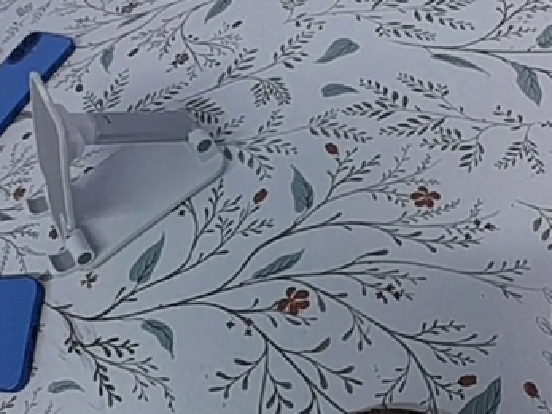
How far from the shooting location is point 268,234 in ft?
0.968

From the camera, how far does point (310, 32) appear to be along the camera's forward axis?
379 mm

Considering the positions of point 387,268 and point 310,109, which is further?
point 310,109

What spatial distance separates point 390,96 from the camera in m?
0.331

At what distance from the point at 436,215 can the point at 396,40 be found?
0.144m

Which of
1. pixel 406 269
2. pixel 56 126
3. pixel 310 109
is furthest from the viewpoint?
pixel 310 109

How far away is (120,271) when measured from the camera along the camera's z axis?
30.5cm

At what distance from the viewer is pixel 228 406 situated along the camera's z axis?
0.816 feet

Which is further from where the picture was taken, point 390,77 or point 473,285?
point 390,77

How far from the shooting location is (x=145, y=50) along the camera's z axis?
411mm

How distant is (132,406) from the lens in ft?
0.851

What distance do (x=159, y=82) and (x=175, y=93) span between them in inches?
0.82

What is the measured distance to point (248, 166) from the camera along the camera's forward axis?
32.4 centimetres

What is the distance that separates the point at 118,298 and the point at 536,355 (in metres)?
0.223

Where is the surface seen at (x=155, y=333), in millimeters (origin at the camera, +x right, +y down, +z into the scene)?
(-65, 65, 279)

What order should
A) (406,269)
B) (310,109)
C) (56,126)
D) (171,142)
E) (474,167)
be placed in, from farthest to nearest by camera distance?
(310,109)
(171,142)
(474,167)
(406,269)
(56,126)

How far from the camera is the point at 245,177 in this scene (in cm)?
32.0

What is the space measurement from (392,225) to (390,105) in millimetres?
86

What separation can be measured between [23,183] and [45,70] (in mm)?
110

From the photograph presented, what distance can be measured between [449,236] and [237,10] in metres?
0.252

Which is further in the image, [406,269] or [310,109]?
[310,109]

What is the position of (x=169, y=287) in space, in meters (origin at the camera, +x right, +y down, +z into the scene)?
(-0.059, 0.043, 0.291)

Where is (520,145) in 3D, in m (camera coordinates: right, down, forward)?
(0.141, -0.038, 0.292)
